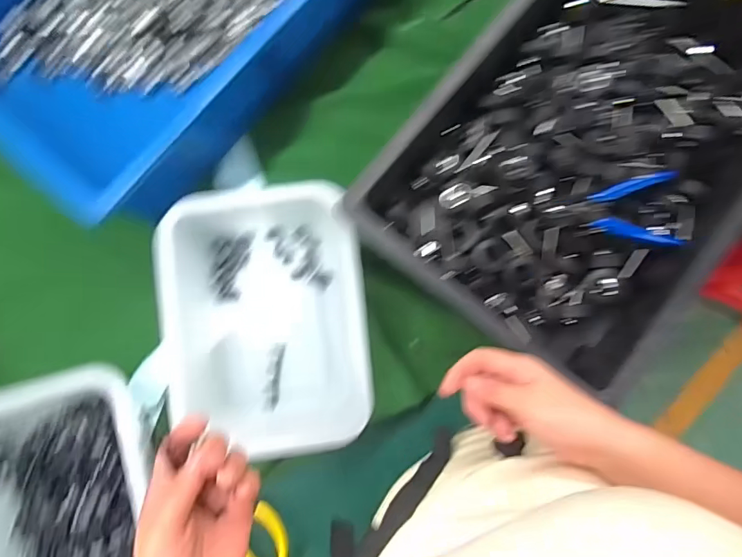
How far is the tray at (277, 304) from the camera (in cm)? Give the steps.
Edges: (265, 186), (265, 460)
Real size ≈ 28.4 cm
Size in pixels = 460 − 186 = 274 px
Focal length ≈ 460 px
Depth = focal length × real size ÷ size in pixels = 460 × 28.4 ÷ 274 = 47.7 cm
